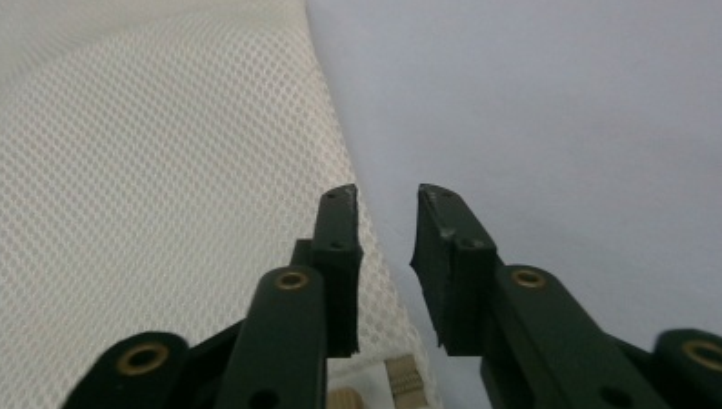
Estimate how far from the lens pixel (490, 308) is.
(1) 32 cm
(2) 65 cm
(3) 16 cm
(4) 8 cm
(4)
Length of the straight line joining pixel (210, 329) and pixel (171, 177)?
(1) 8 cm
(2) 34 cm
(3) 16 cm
(1)
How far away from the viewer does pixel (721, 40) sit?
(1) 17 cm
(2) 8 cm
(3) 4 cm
(1)
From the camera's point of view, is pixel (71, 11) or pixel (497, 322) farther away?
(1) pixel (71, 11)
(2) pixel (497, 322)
(1)
